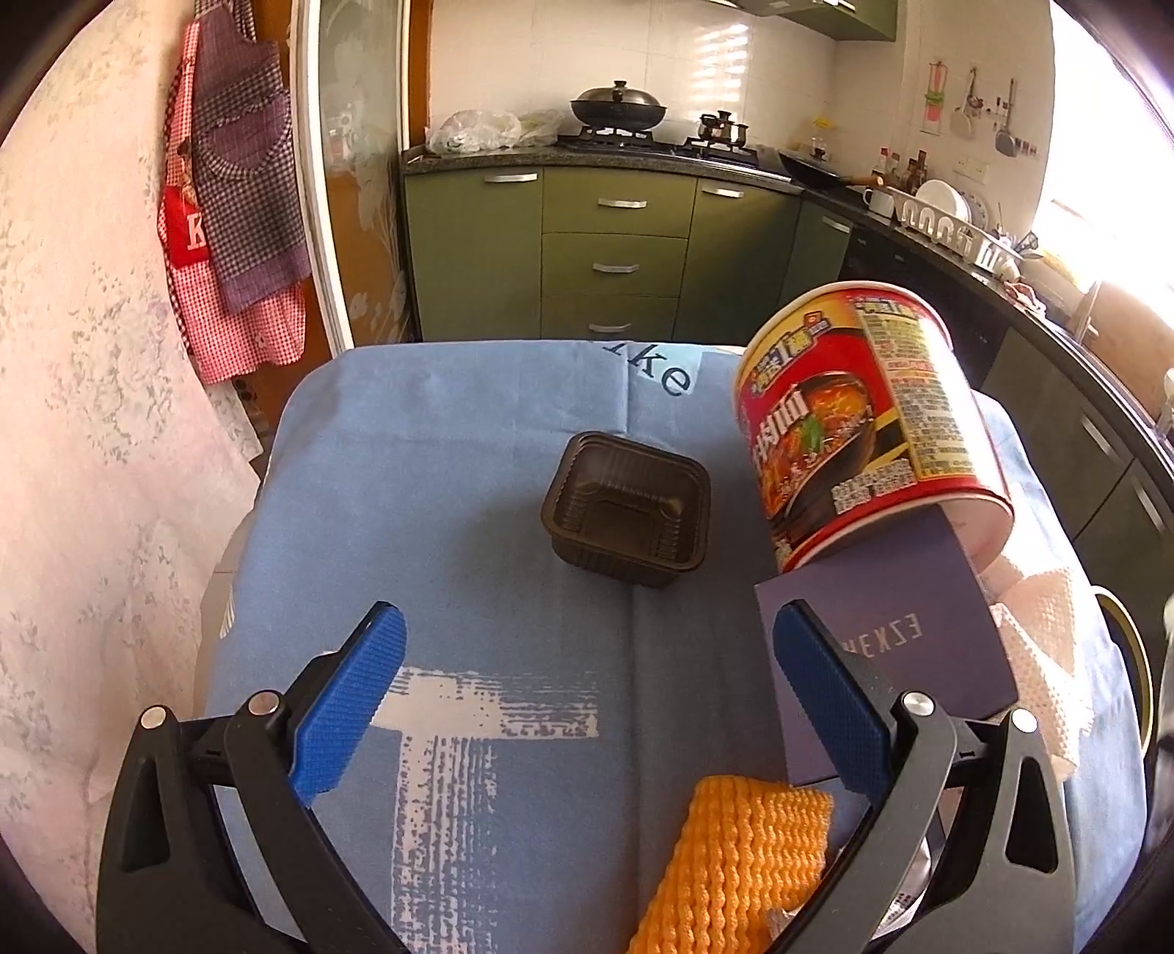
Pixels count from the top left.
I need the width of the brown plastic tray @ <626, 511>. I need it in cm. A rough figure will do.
7 centimeters
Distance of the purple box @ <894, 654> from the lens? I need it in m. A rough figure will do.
0.11 meters
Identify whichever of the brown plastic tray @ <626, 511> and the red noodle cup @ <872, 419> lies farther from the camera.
the brown plastic tray
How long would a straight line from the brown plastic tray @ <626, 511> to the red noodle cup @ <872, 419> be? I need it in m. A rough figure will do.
0.13 meters
